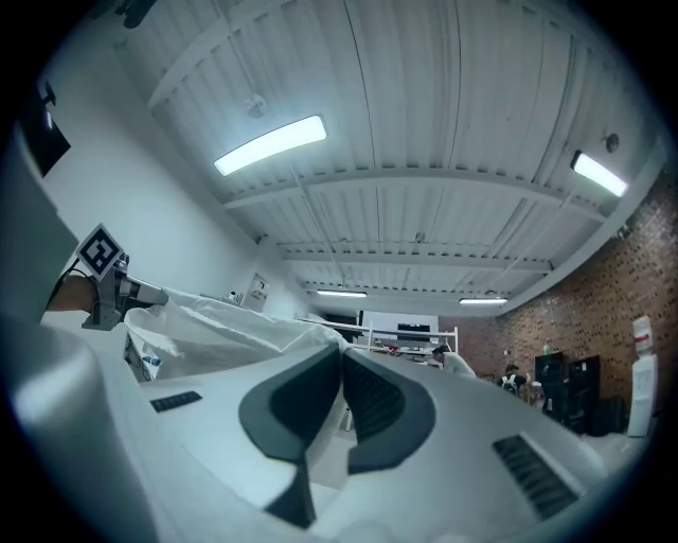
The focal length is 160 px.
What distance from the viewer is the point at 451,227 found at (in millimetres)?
1848

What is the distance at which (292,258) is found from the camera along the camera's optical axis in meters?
3.098

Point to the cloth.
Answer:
[211,317]

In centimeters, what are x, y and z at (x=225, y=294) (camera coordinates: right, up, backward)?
(-173.7, -37.0, -206.0)

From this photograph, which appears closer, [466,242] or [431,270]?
[466,242]

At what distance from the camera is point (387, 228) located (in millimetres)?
2138

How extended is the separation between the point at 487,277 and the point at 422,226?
2.147m

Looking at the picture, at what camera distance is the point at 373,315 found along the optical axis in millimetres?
5332

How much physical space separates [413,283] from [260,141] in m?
3.568

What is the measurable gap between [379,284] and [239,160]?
3481 mm

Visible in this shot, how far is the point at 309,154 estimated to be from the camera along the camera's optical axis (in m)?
1.392

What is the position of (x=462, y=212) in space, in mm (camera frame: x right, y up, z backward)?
(1478, 695, -1605)

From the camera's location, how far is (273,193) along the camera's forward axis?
5.490 feet

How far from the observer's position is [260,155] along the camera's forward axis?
1023 millimetres

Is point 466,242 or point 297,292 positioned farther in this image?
point 297,292

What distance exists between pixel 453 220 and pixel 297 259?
8.837ft

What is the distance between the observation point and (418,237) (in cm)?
215.1
